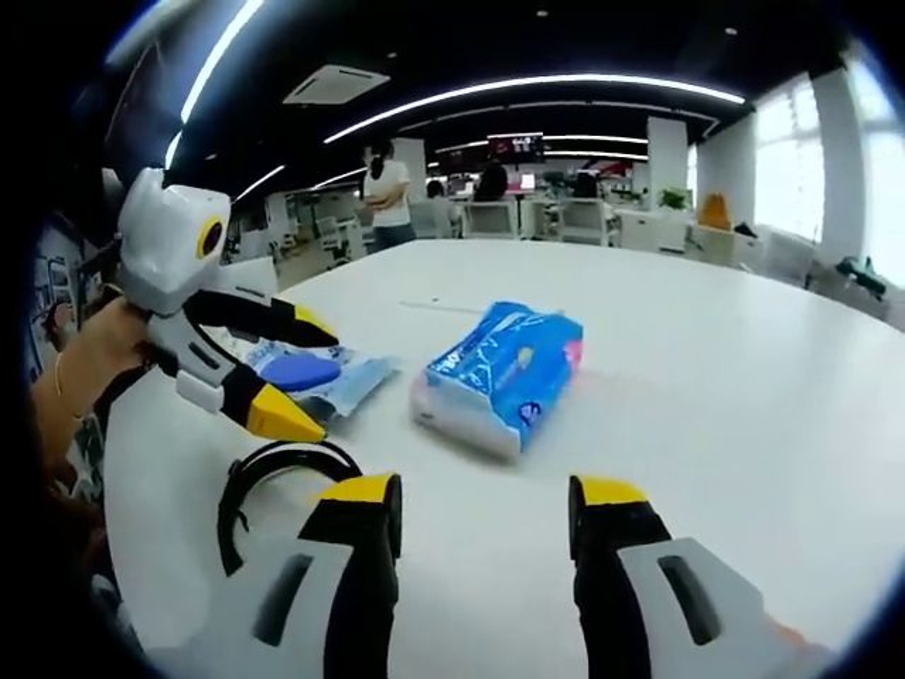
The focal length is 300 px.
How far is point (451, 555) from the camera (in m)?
0.134
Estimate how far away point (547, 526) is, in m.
0.147
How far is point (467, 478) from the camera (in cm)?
18.3
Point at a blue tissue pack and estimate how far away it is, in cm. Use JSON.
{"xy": [488, 389], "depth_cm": 18.1}
